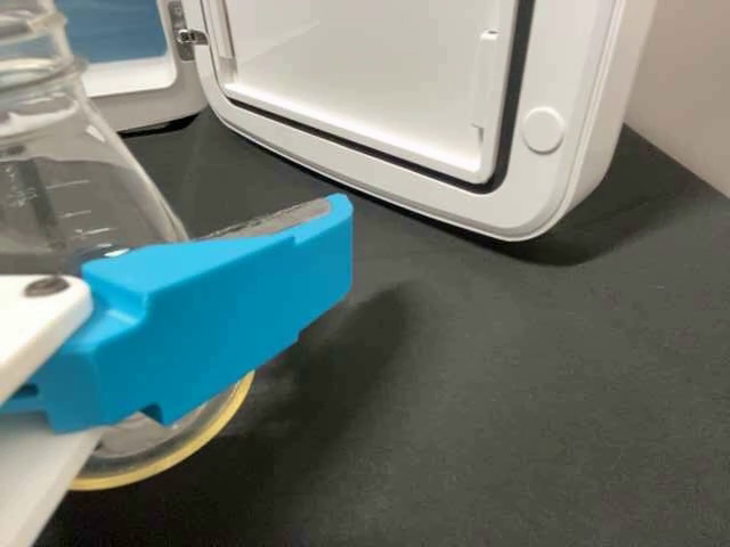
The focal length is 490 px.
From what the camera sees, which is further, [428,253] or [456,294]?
[428,253]

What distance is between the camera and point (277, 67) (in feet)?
0.91

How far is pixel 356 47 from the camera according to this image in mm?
227

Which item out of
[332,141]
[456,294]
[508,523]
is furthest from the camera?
[332,141]

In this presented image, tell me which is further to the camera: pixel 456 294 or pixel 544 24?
pixel 456 294

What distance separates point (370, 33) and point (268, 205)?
96 mm

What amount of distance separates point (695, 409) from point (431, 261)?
106mm

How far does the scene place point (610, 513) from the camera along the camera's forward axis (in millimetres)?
129

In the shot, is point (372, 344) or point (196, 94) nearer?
point (372, 344)

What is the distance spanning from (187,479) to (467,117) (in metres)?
0.16

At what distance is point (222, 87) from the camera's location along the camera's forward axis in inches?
12.49

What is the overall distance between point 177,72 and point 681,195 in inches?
12.37

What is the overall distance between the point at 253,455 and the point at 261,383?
0.089 ft

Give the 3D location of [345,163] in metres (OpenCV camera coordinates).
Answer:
(-0.008, -0.058, 0.260)

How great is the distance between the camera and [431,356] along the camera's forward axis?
0.570 ft

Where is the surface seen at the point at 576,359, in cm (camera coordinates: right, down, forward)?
(7.3, 2.9, 16.8)

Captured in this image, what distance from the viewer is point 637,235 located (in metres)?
0.22

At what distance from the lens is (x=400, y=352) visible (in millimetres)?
176

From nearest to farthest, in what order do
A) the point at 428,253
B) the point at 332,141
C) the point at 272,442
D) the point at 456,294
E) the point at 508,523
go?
1. the point at 508,523
2. the point at 272,442
3. the point at 456,294
4. the point at 428,253
5. the point at 332,141

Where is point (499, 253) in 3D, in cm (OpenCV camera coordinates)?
(6.1, -0.9, 21.7)

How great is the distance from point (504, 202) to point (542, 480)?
0.11 meters

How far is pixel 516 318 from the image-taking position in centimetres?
18.5

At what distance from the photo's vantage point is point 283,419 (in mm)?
157
